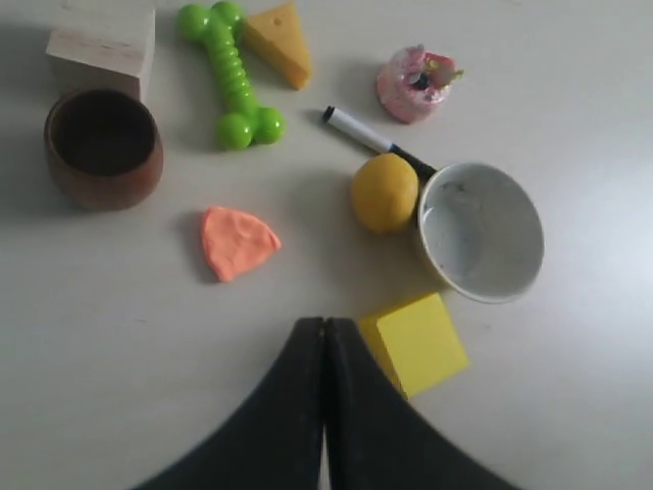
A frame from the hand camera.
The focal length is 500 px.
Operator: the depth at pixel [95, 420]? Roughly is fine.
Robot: 348 millimetres
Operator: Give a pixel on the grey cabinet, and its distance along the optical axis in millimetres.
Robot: Not visible
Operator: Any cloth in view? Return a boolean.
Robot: False
